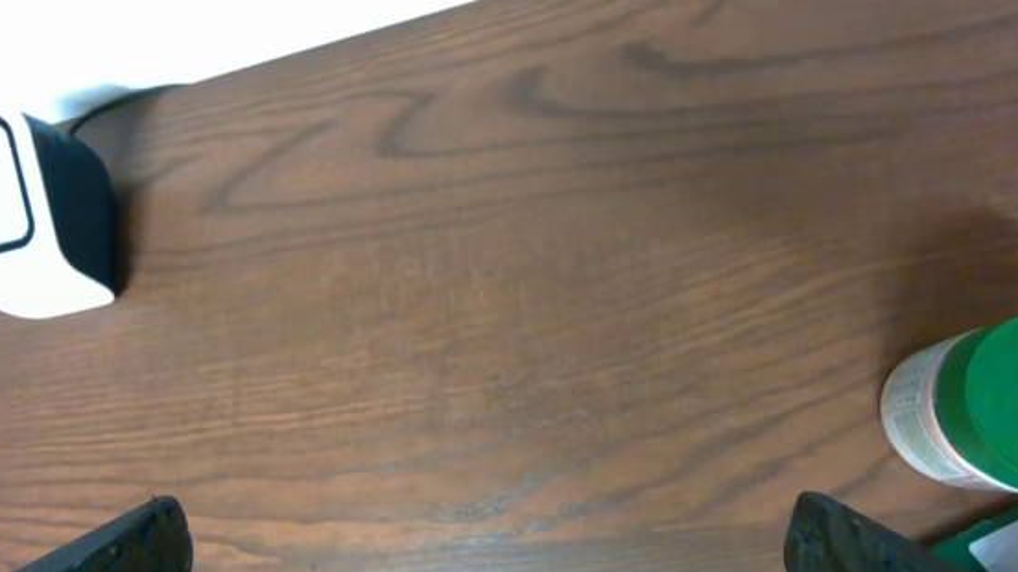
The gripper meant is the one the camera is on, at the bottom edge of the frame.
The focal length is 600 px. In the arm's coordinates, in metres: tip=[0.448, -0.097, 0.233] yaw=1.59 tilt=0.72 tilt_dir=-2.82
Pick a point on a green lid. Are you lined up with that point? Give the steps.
Green lid: at (1006, 375)
Where the gripper would land if it went straight down: (591, 504)
Offset right in the image ≈ 0.158 m
Offset up in the image ≈ 0.050 m
Image right, in the arm's axes = (cos(yaw), sin(yaw)) = (cos(1.59), sin(1.59)) = (-0.019, 1.000)
Image up, in the arm's axes = (-sin(yaw), cos(yaw)) = (-1.000, -0.019)
Move = offset right * image right + offset up * image up = 0.158 * (-0.019, 1.000) + 0.050 * (-1.000, -0.019) = (-0.053, 0.157) m
Goal = tip + move = (0.448, -0.097) + (-0.053, 0.157) = (0.395, 0.060) m
Distance to move = sqrt((-0.053)^2 + 0.157^2) = 0.166 m
Lined up (within 0.02 m)? 0.166 >= 0.02, so no
